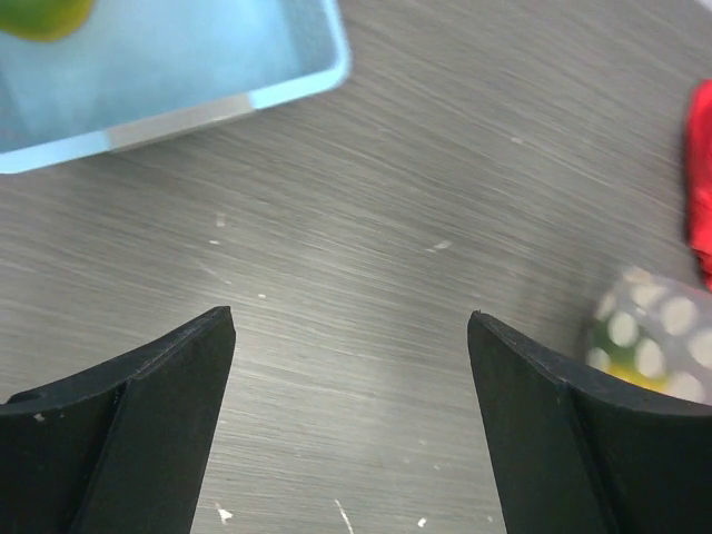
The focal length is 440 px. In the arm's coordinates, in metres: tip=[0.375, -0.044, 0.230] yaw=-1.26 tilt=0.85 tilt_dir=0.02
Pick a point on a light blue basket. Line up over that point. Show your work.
Light blue basket: at (154, 69)
Where the gripper would land: (268, 270)
Error right in the picture ≈ -0.081 m
Error up in the picture ≈ 0.143 m
Picture right, in the arm's axes = (cos(yaw), sin(yaw)) = (cos(-1.26), sin(-1.26)) = (0.306, -0.952)
Picture up, in the arm's axes = (-sin(yaw), cos(yaw)) = (0.952, 0.306)
Move = error right × picture right + error up × picture up = -0.081 × (0.306, -0.952) + 0.143 × (0.952, 0.306) = (0.111, 0.121) m
New position = tip + move = (0.375, -0.044) + (0.111, 0.121) = (0.486, 0.077) m
Length of the move = √(0.111² + 0.121²) = 0.164 m
Lined up before the move (within 0.02 m)? 0.164 ≥ 0.02, so no
